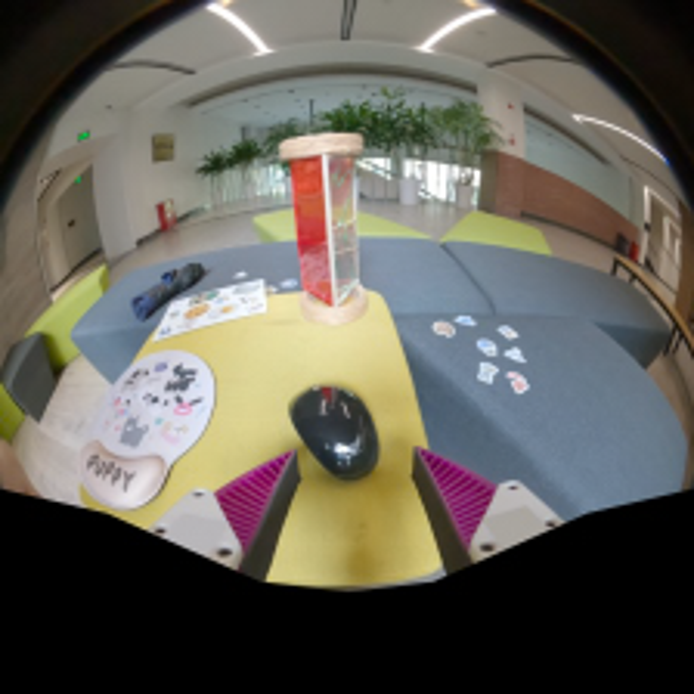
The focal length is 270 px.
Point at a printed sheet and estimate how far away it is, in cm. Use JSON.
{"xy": [150, 410], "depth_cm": 24.9}
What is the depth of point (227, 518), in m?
0.079
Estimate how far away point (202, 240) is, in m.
2.774
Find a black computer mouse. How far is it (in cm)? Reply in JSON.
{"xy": [336, 429], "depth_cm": 19.6}
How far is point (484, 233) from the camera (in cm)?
96.1
